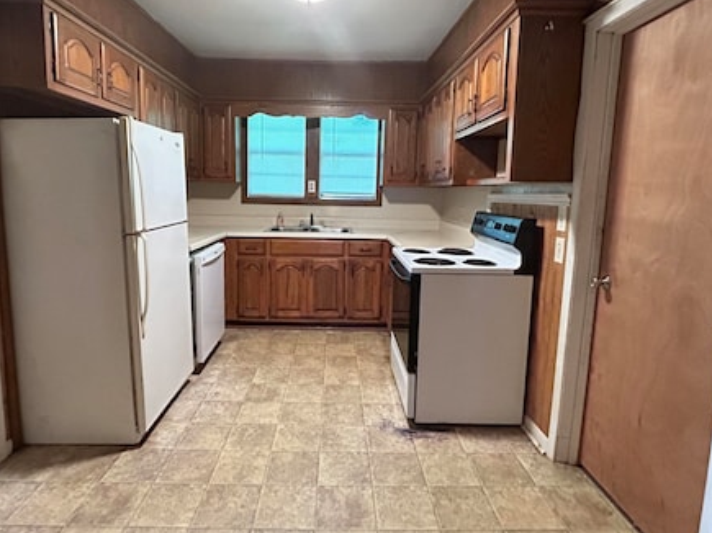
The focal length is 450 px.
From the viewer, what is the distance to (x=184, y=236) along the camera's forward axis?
2816 mm

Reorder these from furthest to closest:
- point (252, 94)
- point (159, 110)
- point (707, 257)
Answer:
point (252, 94)
point (159, 110)
point (707, 257)

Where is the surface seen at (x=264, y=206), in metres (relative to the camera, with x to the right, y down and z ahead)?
(-0.96, -0.63, 4.63)

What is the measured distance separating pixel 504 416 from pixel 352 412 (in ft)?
2.84

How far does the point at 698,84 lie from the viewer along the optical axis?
5.07 feet

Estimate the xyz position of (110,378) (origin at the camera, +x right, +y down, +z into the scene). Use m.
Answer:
(-1.25, 0.56, 2.28)

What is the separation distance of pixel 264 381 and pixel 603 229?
2245 mm

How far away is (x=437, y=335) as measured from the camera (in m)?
2.54

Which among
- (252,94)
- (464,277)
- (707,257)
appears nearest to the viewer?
(707,257)

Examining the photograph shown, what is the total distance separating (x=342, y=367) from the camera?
135 inches

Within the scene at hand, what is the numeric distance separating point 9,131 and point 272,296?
8.11 ft

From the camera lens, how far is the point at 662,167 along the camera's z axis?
1720mm

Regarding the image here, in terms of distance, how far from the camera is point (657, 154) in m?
1.75

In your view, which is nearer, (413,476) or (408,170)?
(413,476)

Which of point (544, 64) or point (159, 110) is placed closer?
point (544, 64)

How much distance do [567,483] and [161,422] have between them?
2108 millimetres

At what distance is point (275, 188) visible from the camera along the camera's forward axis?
4.61 meters

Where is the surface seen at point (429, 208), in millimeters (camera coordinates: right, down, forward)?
(750, -611, 4689)

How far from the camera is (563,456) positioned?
232 centimetres

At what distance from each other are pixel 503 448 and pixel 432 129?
2.48 meters

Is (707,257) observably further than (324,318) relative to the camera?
No

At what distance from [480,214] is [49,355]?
8.65 ft

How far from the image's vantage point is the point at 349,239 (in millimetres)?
4079
